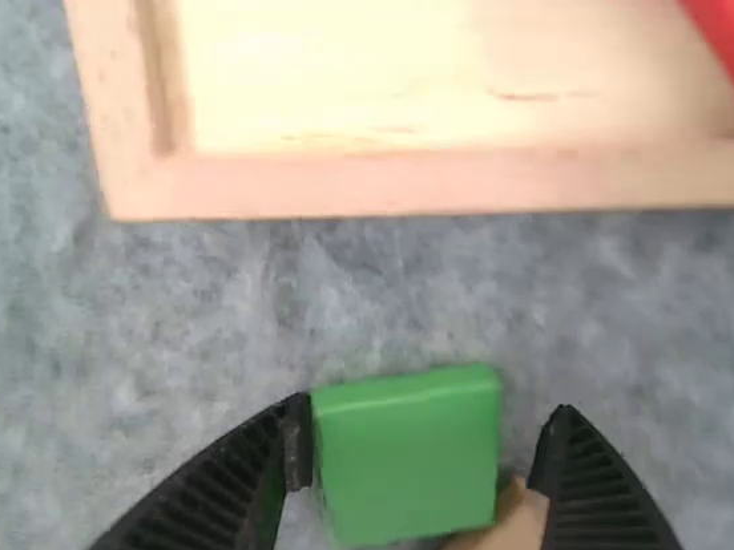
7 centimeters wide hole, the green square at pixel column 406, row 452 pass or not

yes

